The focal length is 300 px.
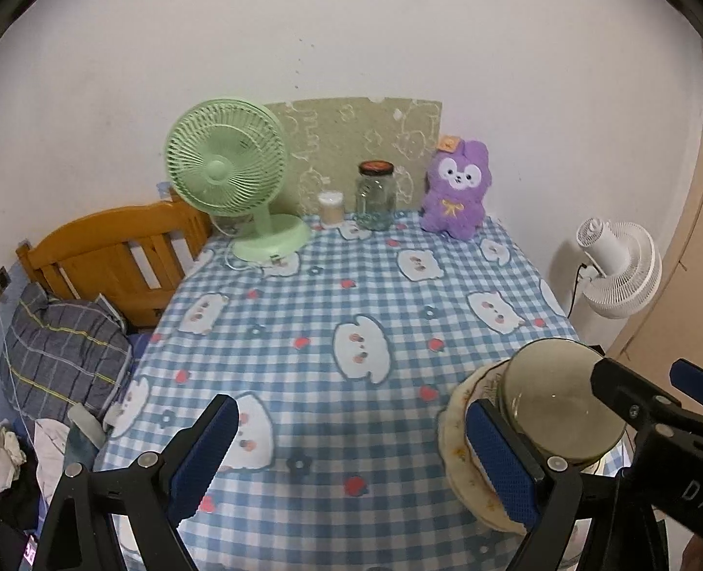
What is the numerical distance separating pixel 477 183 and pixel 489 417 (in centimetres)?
57.0

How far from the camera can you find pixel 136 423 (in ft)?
0.960

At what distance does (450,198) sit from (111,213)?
0.864m

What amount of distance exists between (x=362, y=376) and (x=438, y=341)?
121 millimetres

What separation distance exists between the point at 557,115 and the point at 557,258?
0.455 metres

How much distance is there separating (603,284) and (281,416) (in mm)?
823

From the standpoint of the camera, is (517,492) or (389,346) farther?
(389,346)

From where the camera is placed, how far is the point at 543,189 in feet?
2.124

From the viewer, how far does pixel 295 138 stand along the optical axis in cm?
58.8

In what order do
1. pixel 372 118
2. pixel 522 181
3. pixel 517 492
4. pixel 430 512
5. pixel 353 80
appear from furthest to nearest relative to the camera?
pixel 522 181 > pixel 372 118 > pixel 353 80 > pixel 430 512 > pixel 517 492

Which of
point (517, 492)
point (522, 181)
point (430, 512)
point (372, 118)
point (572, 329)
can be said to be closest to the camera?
point (517, 492)

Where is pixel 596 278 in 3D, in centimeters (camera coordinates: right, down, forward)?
(66.8, -4.0, 61.6)

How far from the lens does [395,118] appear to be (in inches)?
22.22

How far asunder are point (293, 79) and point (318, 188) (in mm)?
265

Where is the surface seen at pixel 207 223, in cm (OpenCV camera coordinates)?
(-36.2, -16.3, 68.7)

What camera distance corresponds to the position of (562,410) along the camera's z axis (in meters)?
0.202

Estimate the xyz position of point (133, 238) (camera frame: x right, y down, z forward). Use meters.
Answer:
(-0.610, -0.149, 0.671)

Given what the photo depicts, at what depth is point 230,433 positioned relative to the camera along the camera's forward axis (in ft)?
0.318

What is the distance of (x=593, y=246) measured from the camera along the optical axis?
54.9 cm

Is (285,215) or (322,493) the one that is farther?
(285,215)

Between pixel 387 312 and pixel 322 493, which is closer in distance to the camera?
pixel 322 493

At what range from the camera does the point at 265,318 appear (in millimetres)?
446

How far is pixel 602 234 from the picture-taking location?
523 mm
